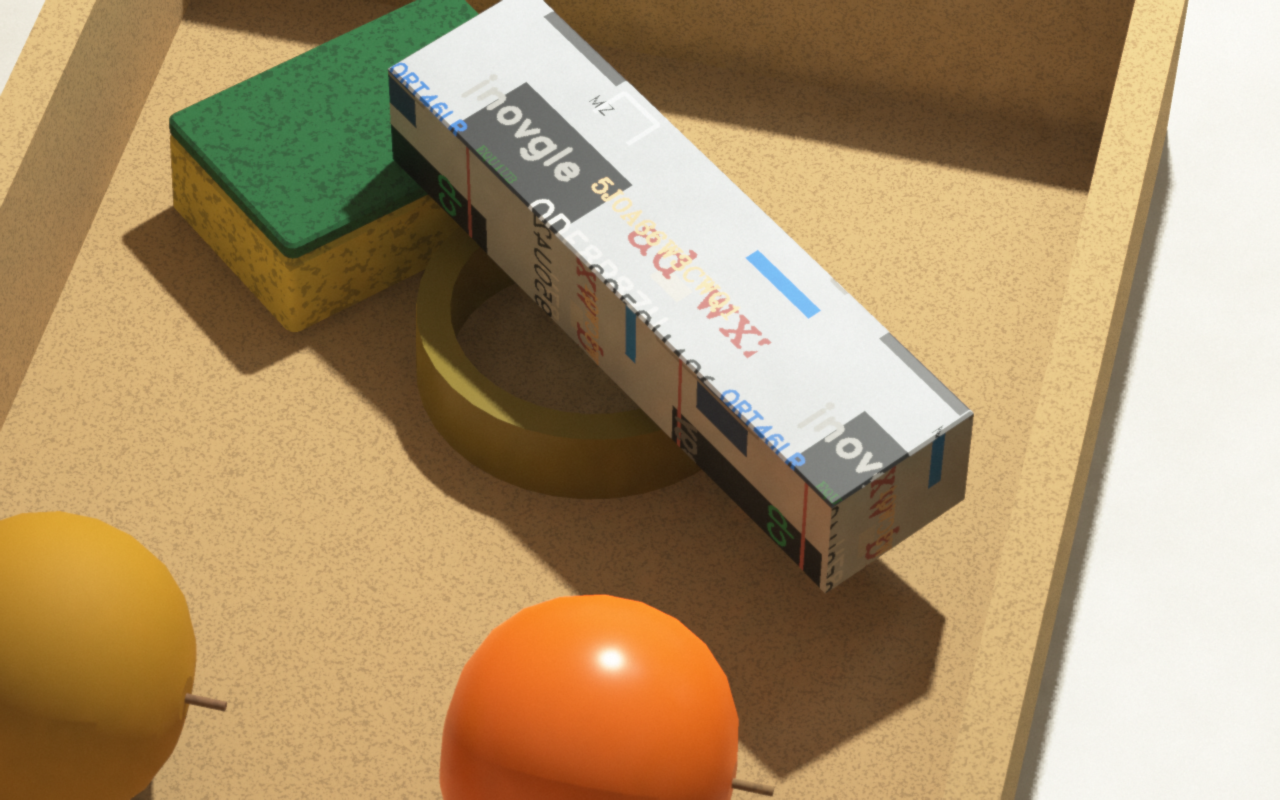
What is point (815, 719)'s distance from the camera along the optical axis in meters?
1.219

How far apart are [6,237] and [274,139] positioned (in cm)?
9.4

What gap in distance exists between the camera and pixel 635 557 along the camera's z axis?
125.4 cm

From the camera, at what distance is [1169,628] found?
4.095 ft

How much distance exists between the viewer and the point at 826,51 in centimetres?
136.6

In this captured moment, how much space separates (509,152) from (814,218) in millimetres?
124

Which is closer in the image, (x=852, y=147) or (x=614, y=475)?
(x=614, y=475)

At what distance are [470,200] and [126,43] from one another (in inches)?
4.86

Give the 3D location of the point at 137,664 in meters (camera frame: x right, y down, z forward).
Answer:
(-0.121, 0.064, 1.143)

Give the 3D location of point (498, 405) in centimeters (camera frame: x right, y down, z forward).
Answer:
(-3.8, 0.1, 125.6)

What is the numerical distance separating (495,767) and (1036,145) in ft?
1.055

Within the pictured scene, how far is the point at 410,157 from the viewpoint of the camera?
1288mm

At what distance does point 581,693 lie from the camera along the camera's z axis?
44.30 inches

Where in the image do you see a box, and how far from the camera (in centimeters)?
(680,289), 122.4 centimeters

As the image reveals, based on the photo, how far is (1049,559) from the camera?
45.82 inches

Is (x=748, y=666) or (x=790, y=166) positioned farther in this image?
(x=790, y=166)

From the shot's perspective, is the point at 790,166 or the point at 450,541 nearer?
the point at 450,541

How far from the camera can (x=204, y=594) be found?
1.240 metres
